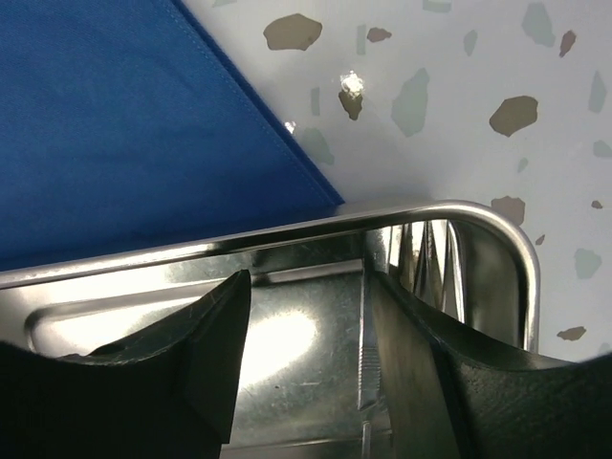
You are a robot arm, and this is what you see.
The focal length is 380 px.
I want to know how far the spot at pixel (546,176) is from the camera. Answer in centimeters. 15.5 cm.
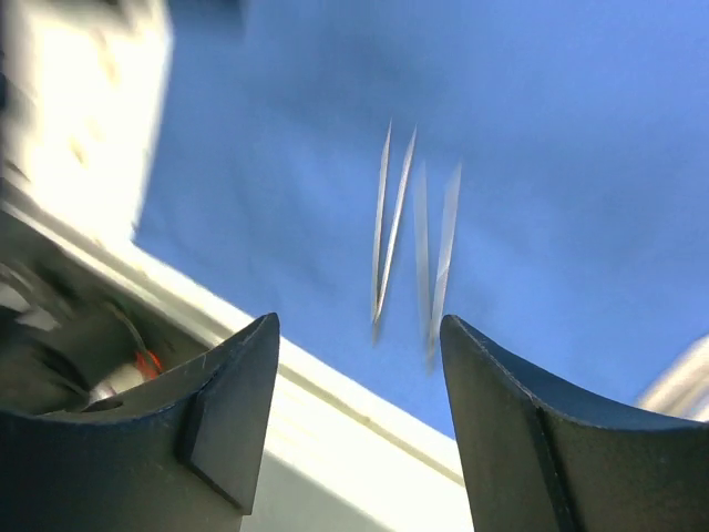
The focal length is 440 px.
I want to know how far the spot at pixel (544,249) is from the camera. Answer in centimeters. 22.8 cm.
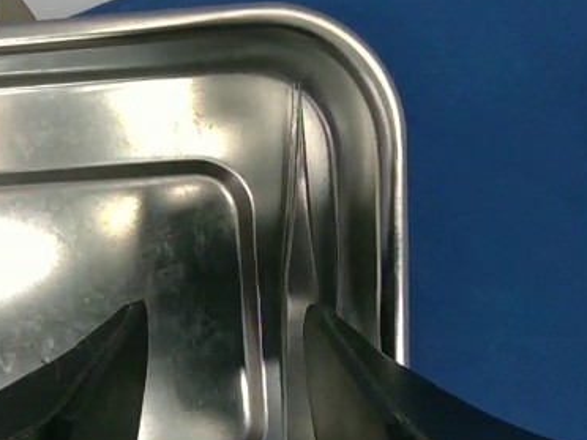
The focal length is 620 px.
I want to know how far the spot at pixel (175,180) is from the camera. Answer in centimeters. 17.5 cm.
